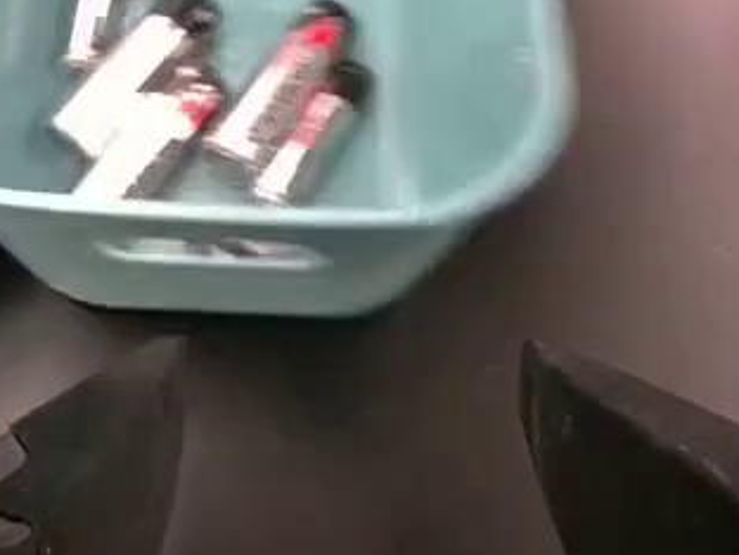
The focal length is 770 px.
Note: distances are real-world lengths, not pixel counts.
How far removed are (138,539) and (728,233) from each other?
0.503 ft

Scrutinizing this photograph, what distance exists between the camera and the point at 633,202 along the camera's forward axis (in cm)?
18.5

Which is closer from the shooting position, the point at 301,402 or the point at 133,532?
the point at 133,532

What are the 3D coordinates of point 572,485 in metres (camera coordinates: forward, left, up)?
(0.094, -0.023, -0.024)

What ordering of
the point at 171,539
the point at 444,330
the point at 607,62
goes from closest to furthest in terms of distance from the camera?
the point at 171,539 < the point at 444,330 < the point at 607,62

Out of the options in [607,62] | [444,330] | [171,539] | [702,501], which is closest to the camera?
[702,501]

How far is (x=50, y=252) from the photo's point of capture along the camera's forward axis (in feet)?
0.397

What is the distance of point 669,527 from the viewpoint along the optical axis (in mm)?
75

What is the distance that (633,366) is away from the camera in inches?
6.58

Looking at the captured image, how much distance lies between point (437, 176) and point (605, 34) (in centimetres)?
7.5

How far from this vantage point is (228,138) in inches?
6.58

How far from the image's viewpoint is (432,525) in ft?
0.481

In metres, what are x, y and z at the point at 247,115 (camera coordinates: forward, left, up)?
(0.170, 0.028, 0.037)

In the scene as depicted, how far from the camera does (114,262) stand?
123 mm

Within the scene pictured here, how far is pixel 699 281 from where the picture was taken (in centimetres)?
17.9

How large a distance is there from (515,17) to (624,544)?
0.309ft

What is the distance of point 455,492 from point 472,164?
2.47 inches

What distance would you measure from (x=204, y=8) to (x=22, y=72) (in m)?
0.049

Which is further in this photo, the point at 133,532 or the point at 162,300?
the point at 162,300

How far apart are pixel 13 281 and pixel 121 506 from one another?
92 mm

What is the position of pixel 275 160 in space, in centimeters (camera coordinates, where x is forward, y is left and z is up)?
(16.7, 2.1, 2.6)

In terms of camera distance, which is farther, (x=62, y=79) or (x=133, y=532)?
(x=62, y=79)

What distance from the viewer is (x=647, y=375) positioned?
16.7 cm
